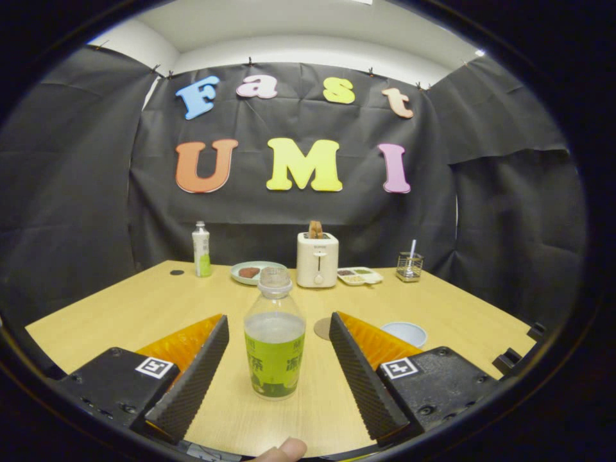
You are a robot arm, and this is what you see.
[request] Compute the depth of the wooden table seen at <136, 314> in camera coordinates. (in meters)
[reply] About 0.295 m
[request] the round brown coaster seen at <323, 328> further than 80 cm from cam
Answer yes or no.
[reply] No
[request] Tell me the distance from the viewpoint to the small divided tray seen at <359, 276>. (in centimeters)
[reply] About 69.0 cm
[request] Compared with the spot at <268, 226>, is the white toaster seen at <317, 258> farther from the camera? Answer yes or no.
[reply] No
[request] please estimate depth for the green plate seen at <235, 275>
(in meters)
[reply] About 0.607 m
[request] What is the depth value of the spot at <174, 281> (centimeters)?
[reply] About 54.5 cm
